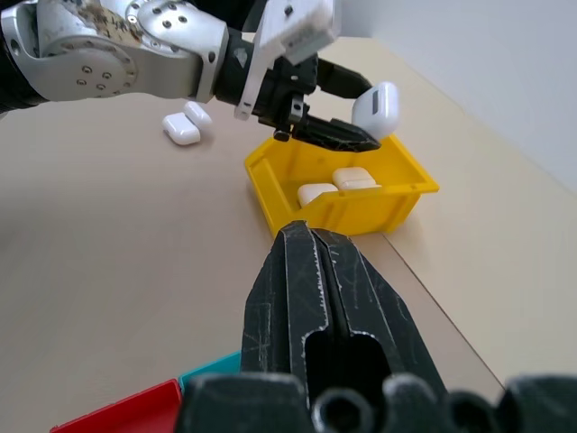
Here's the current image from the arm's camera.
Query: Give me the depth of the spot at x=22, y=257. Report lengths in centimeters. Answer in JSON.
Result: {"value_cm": 30.0}
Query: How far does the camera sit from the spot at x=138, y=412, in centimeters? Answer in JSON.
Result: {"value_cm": 22.8}
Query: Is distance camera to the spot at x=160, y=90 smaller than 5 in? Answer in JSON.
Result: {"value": false}
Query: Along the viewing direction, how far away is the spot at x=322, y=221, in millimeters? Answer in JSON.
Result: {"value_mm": 340}
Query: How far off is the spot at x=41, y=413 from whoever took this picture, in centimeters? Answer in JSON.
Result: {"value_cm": 22.7}
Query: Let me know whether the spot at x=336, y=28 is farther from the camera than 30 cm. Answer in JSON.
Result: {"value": false}
